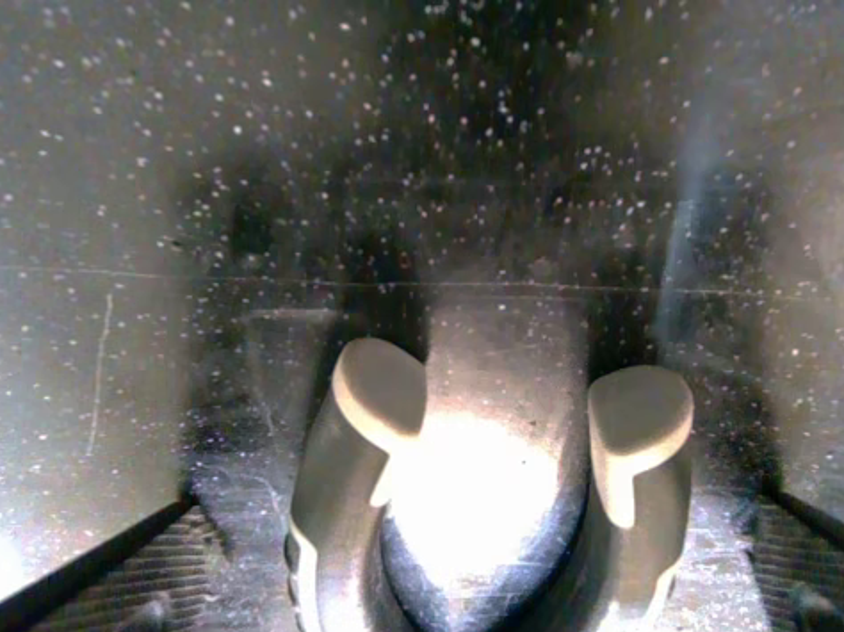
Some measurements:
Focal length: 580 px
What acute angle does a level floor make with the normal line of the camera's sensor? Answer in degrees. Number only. 60
